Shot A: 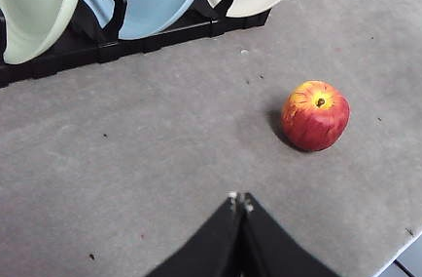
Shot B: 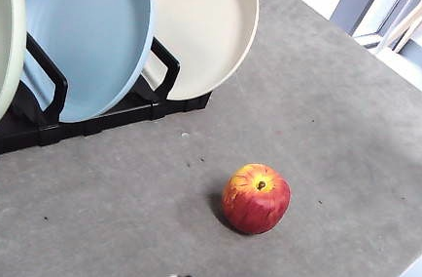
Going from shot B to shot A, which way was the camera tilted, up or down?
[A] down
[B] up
A
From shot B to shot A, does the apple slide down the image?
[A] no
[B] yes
A
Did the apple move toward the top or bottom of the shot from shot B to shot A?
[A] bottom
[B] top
B
